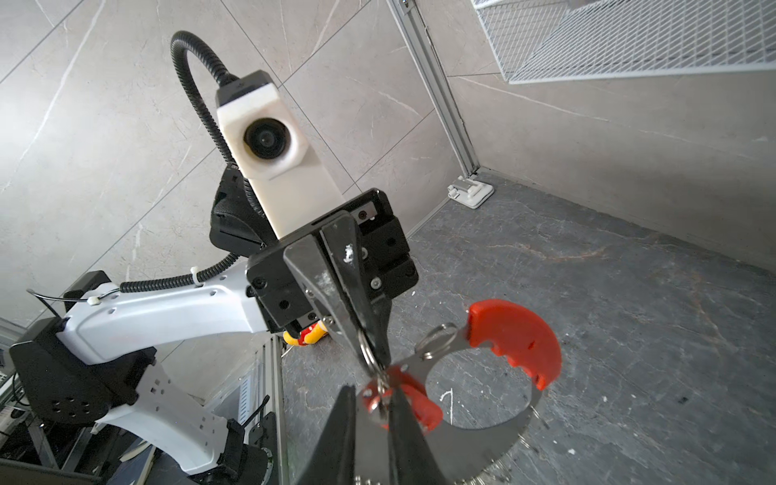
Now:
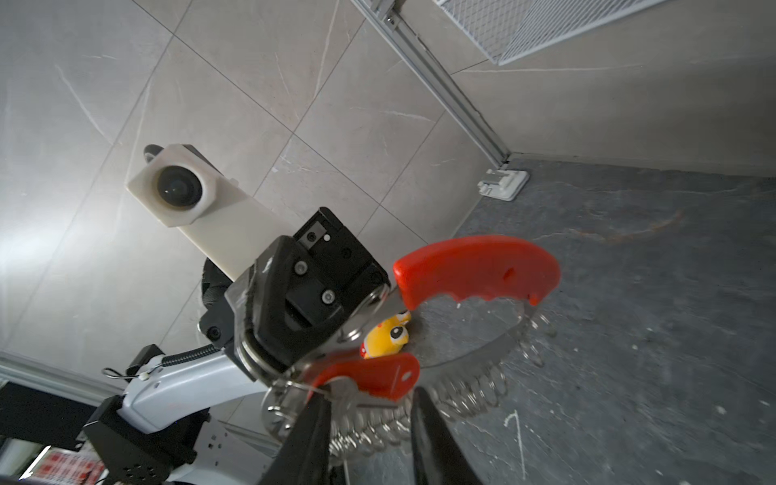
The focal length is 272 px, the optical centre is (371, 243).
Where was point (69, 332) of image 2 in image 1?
out of view
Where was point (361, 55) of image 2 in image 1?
[368, 26]
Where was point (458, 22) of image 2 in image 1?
[487, 31]
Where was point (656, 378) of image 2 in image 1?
[565, 371]
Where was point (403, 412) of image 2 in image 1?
moved
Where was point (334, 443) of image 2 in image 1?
moved
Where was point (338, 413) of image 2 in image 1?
moved
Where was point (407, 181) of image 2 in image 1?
[385, 167]
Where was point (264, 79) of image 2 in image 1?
[262, 14]
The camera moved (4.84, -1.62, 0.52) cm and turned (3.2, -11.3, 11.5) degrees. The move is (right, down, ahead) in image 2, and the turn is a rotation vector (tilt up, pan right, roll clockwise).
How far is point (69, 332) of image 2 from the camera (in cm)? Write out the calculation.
Match in image 1: out of view, so can't triangulate
Depth by eye: about 61.1 cm
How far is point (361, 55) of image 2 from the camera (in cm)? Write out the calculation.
Match in image 1: (368, 26)
Lens distortion: small, but non-square pixels can throw off triangulation
Depth by eye: about 58.1 cm
